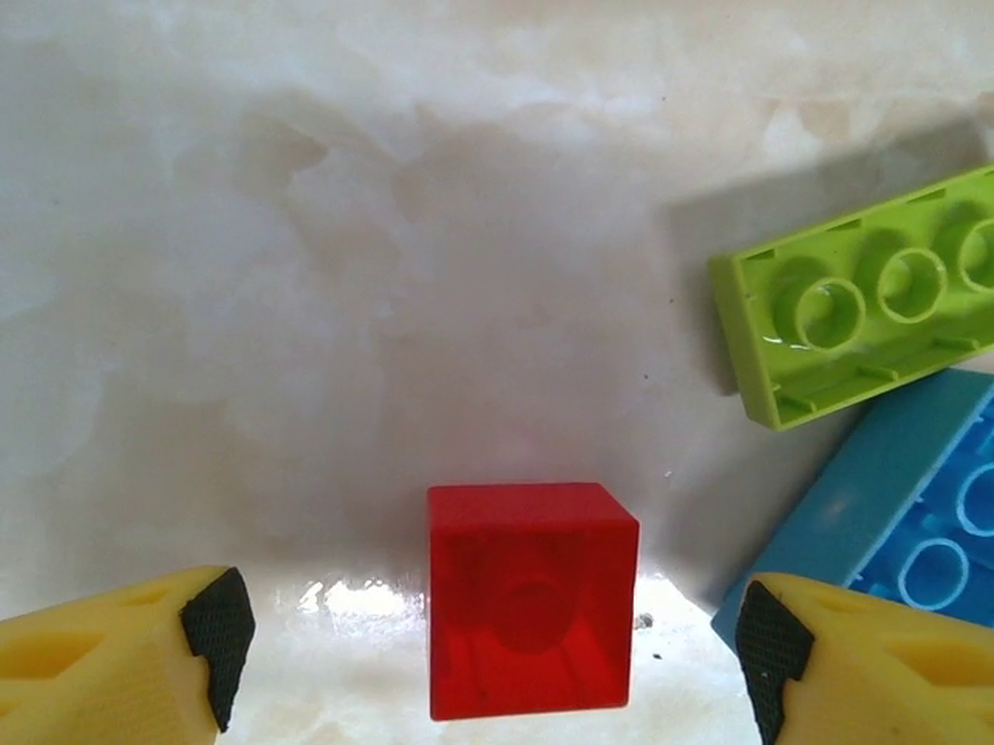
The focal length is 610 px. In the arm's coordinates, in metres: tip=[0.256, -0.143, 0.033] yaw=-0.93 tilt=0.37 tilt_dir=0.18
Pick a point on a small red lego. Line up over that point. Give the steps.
Small red lego: pixel (531, 618)
Spot straight below the gripper: (491, 597)
Offset right in the picture ≈ 0.006 m
Offset up in the picture ≈ -0.005 m
Picture right, in the arm's axes = (cos(yaw), sin(yaw)) = (cos(-0.93), sin(-0.93)) = (0.598, -0.802)
Picture up, in the arm's axes = (-sin(yaw), cos(yaw)) = (0.802, 0.598)
Move = offset right × picture right + offset up × picture up = 0.006 × (0.598, -0.802) + (-0.005) × (0.802, 0.598) = (0.000, -0.008) m
New position = tip + move = (0.256, -0.143) + (0.000, -0.008) = (0.256, -0.151) m
Distance to move = √(0.000² + (-0.008)²) = 0.008 m
Lined up already (within 0.02 m)? 0.008 < 0.02, so yes
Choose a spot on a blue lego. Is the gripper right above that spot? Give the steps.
Blue lego: pixel (909, 520)
Spot straight below the gripper: (491, 597)
Offset right in the picture ≈ 0.072 m
Offset up in the picture ≈ 0.008 m
Picture right, in the arm's axes = (cos(yaw), sin(yaw)) = (cos(-0.93), sin(-0.93)) = (0.598, -0.802)
Picture up, in the arm's axes = (-sin(yaw), cos(yaw)) = (0.802, 0.598)
Move = offset right × picture right + offset up × picture up = 0.072 × (0.598, -0.802) + 0.008 × (0.802, 0.598) = (0.049, -0.053) m
New position = tip + move = (0.256, -0.143) + (0.049, -0.053) = (0.305, -0.196) m
Distance to move = √(0.049² + (-0.053)²) = 0.072 m
Lined up (within 0.02 m)? 0.072 ≥ 0.02, so no
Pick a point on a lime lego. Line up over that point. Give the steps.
Lime lego: pixel (862, 295)
Spot straight below the gripper: (491, 597)
Offset right in the picture ≈ 0.068 m
Offset up in the picture ≈ 0.046 m
Picture right, in the arm's axes = (cos(yaw), sin(yaw)) = (cos(-0.93), sin(-0.93)) = (0.598, -0.802)
Picture up, in the arm's axes = (-sin(yaw), cos(yaw)) = (0.802, 0.598)
Move = offset right × picture right + offset up × picture up = 0.068 × (0.598, -0.802) + 0.046 × (0.802, 0.598) = (0.078, -0.027) m
New position = tip + move = (0.256, -0.143) + (0.078, -0.027) = (0.334, -0.170) m
Distance to move = √(0.078² + (-0.027)²) = 0.083 m
Lined up already (within 0.02 m)? 0.083 ≥ 0.02, so no
